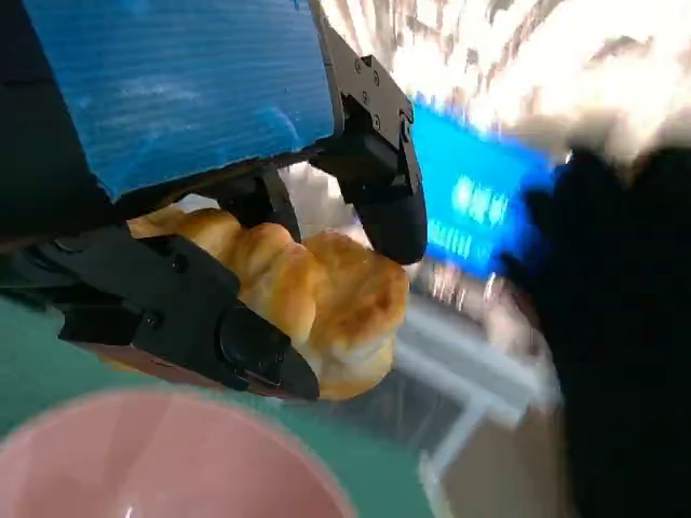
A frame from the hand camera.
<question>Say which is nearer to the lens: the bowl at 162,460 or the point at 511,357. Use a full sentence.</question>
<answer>Weighing the bowl at 162,460 against the point at 511,357 for camera distance, the nearer is the bowl at 162,460.</answer>
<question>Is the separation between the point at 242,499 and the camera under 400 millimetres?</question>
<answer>yes</answer>
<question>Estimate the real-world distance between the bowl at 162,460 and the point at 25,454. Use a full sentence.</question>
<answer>The 3D distance between the bowl at 162,460 and the point at 25,454 comes to 83 millimetres.</answer>
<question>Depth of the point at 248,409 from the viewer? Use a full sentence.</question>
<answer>In camera coordinates, the point at 248,409 has a depth of 457 millimetres.</answer>
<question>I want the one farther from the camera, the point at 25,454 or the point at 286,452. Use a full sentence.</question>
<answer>Of the point at 25,454 and the point at 286,452, the one with the larger depth is the point at 286,452.</answer>
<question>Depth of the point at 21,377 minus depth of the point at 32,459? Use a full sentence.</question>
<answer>Compared with the point at 32,459, the point at 21,377 is farther from the lens by 139 millimetres.</answer>
